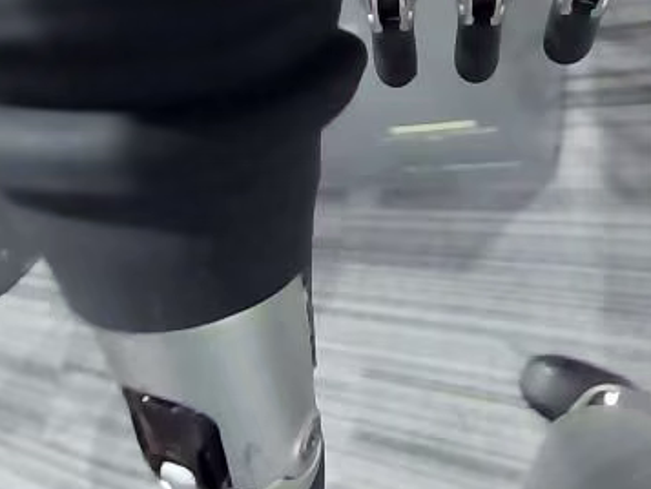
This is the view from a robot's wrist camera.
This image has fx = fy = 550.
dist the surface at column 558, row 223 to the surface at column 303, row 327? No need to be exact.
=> I'd say 24 inches.
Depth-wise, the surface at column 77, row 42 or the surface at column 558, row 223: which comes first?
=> The surface at column 77, row 42, it seems.
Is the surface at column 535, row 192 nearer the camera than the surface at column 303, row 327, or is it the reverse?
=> The surface at column 303, row 327 is in front.
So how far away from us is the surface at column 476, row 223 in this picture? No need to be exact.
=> It's about 26 inches away.
